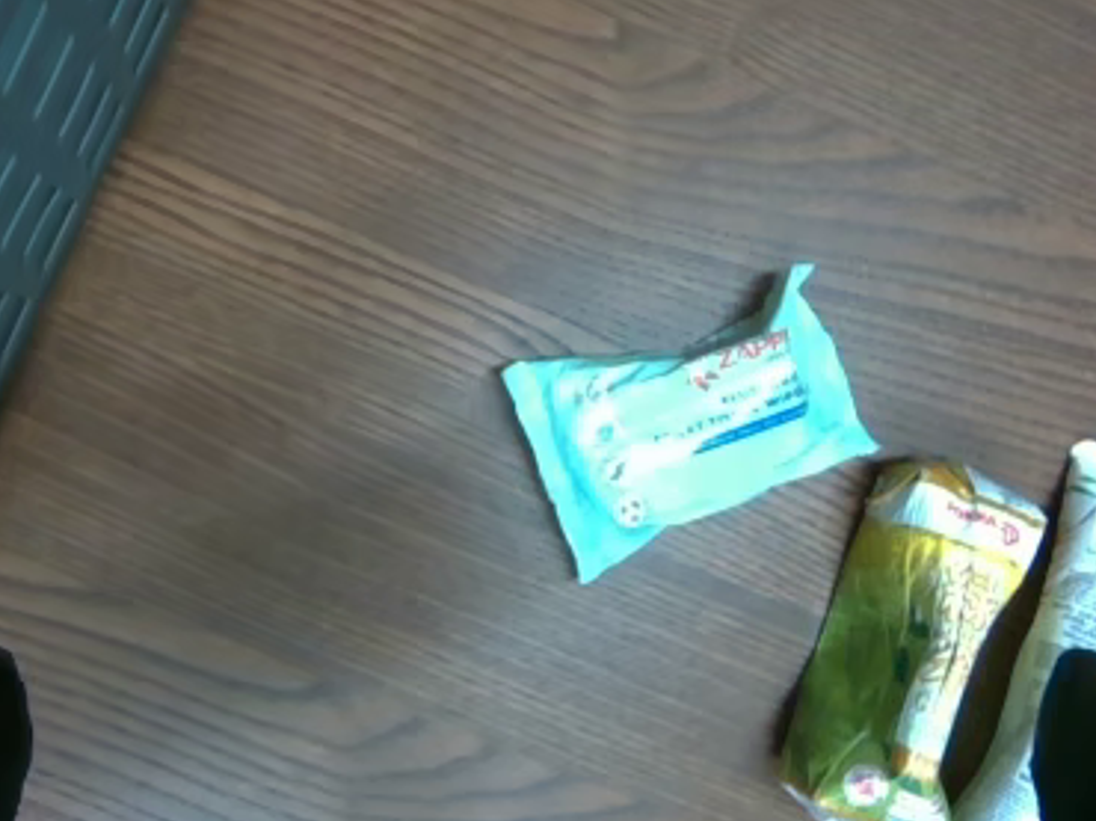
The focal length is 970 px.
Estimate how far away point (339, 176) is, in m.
0.37
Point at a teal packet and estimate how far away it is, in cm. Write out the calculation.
Location: (667, 434)
Edges: (543, 476), (839, 363)
Size in pixels = sqrt((839 - 543)**2 + (476 - 363)**2) = 317 px
Physical size ~ 12.1 cm
Distance from the camera = focal length * physical size / size in pixels = 970 * 12.1 / 317 = 37.0 cm
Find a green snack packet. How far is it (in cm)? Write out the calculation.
Location: (949, 534)
Edges: (824, 625), (969, 668)
Size in pixels = sqrt((969 - 824)**2 + (668 - 625)**2) = 151 px
Physical size ~ 5.6 cm
Distance from the camera = focal length * physical size / size in pixels = 970 * 5.6 / 151 = 36.0 cm
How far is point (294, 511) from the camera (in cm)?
36.6
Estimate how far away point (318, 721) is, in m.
0.36
